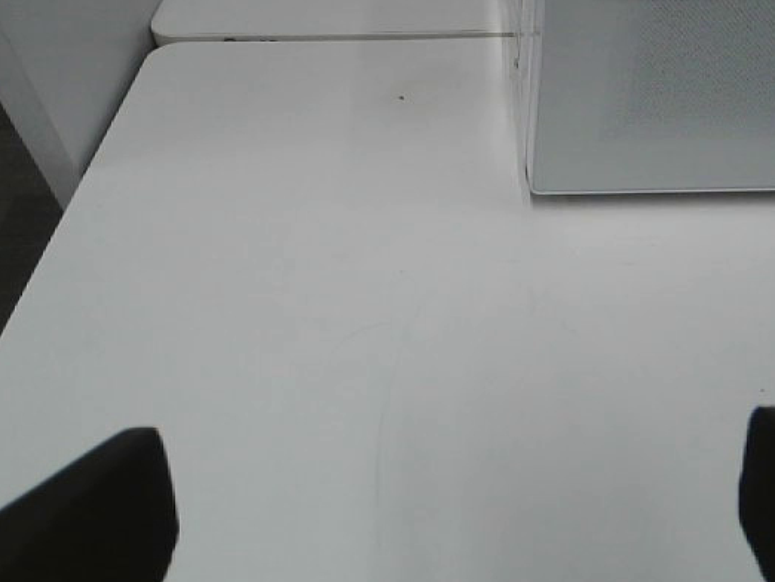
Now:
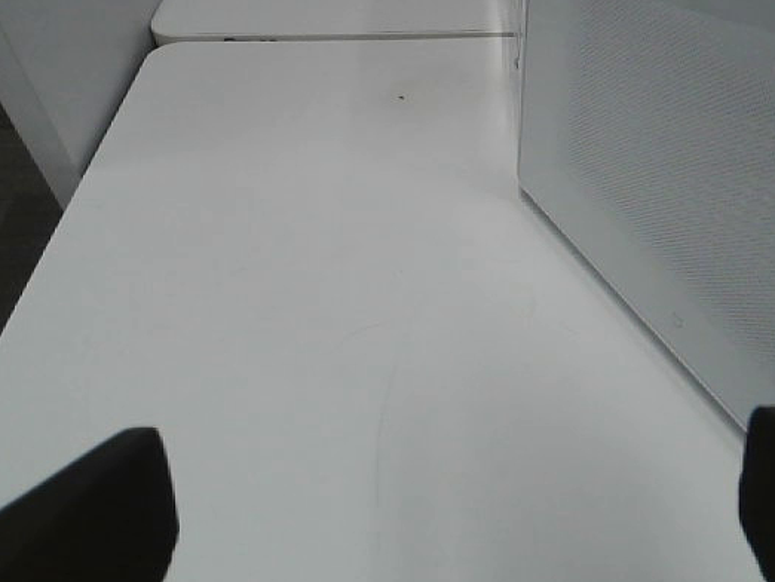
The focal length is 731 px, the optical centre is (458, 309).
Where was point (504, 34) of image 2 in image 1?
[503, 35]
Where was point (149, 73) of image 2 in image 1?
[149, 73]
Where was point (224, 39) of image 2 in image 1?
[224, 39]
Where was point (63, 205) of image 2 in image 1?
[62, 206]
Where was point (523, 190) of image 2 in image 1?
[530, 190]
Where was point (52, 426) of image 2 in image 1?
[53, 427]
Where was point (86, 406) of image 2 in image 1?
[87, 406]
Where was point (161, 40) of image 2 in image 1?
[161, 41]
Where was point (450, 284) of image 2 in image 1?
[451, 284]
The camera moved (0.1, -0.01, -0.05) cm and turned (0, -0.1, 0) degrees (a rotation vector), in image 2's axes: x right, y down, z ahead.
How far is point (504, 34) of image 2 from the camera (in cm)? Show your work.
In image 1: (503, 35)
Lens distortion: small
With the camera's turn undone = (503, 35) rotated by (0, 0.1, 0) degrees = (504, 35)
Disparity in y = 35 - 34 = 1 px, too small to triangulate
Depth ≈ 70.7 cm
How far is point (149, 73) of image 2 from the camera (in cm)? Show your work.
In image 1: (149, 73)
Lens distortion: small
With the camera's turn undone = (149, 73) rotated by (0, 0.1, 0) degrees = (151, 73)
Disparity in x = 151 - 149 = 2 px, too small to triangulate
Depth ≈ 67.6 cm
